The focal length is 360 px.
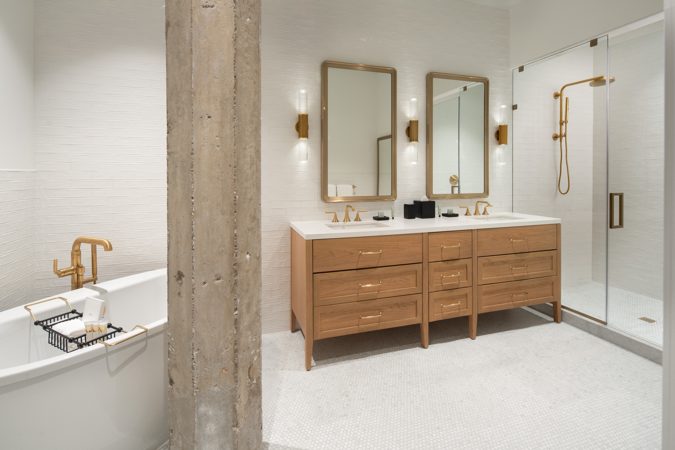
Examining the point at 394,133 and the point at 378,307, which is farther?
the point at 394,133

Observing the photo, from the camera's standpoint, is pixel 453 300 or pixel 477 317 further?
pixel 477 317

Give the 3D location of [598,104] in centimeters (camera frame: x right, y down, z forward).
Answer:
(197, -91, 269)

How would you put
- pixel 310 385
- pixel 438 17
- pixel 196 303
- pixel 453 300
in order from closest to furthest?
pixel 196 303
pixel 310 385
pixel 453 300
pixel 438 17

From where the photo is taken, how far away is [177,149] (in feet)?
3.93

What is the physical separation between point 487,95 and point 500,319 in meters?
2.04

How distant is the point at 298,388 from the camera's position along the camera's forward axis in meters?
2.11

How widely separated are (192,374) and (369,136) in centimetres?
227

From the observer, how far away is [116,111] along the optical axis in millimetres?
2477

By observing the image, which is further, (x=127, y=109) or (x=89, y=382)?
(x=127, y=109)

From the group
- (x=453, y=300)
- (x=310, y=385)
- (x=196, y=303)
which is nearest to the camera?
(x=196, y=303)

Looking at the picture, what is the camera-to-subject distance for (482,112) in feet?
10.9

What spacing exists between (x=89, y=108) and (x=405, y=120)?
2.36 m

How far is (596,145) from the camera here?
108 inches

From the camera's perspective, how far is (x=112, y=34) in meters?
2.44

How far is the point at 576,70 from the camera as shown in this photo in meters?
2.84

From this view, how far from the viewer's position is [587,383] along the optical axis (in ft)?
6.86

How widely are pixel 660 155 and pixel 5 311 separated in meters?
3.82

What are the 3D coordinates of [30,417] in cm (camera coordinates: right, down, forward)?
(-106, 66, 123)

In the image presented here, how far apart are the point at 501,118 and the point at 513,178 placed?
584 mm

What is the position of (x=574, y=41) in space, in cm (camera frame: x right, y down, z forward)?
(188, -145, 283)

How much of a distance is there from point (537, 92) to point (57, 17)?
12.2ft

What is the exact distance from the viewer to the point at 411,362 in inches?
94.7
